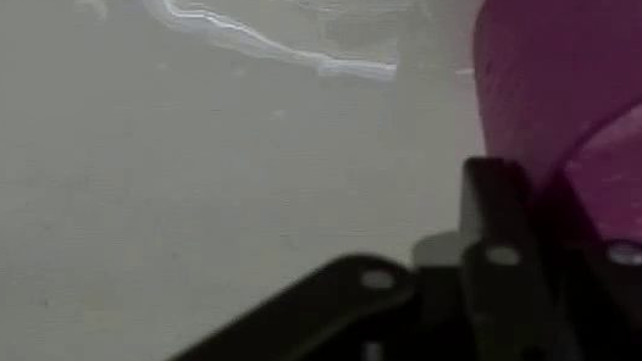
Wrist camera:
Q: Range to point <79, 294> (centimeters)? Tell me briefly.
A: Around 28.0 centimetres.
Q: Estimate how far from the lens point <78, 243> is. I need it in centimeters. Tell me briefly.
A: 26.9 centimetres from the camera.
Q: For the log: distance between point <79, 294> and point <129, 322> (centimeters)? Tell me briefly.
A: roughly 1.8 centimetres
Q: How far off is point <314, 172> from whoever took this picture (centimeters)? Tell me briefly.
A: Depth: 25.6 centimetres.
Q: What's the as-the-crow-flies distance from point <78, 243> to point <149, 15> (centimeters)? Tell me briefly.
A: My estimate is 7.8 centimetres.
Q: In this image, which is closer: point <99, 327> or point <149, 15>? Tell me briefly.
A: Should be point <149, 15>.
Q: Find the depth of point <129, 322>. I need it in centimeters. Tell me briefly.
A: Roughly 28.4 centimetres.
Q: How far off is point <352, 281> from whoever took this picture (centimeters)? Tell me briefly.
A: Point <352, 281> sits about 11.9 centimetres away.
